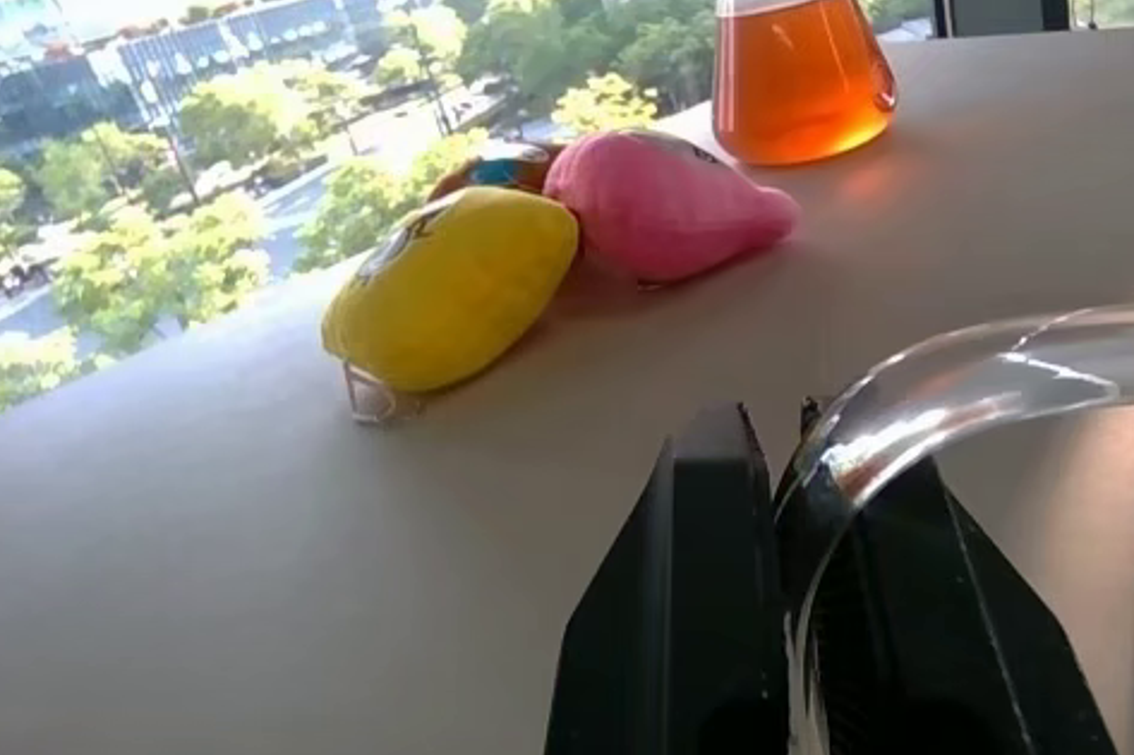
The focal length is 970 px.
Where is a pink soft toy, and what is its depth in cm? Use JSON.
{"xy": [662, 207], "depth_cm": 35.4}
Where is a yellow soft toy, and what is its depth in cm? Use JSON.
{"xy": [471, 267], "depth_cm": 32.9}
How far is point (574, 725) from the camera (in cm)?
6.2
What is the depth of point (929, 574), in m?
0.07
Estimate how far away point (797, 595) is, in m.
0.08
